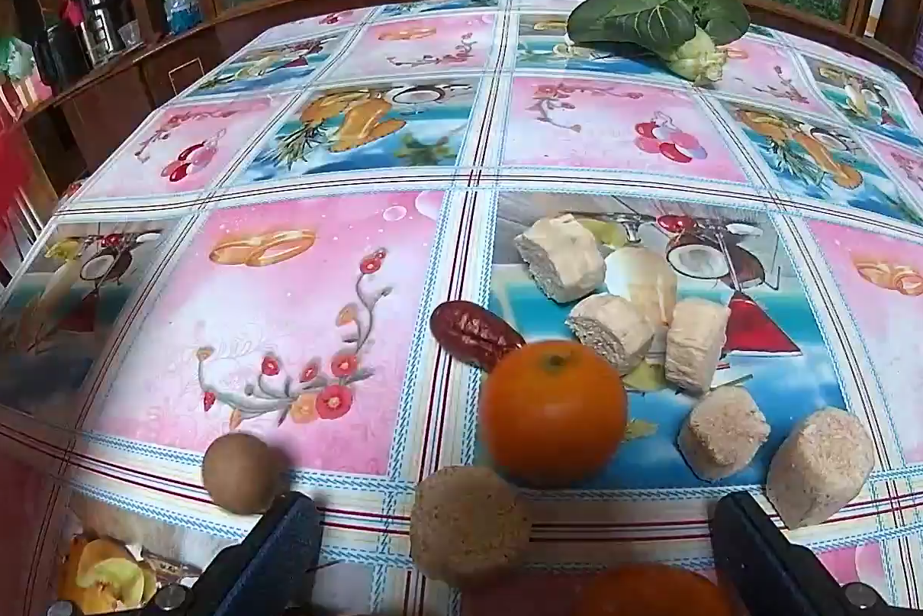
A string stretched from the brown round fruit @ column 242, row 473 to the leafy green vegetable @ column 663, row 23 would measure 37.0 cm.
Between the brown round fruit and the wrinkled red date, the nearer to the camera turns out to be the brown round fruit.
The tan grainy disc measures 2.6 cm across.
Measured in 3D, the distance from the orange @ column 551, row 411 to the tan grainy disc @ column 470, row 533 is 3.2 cm.
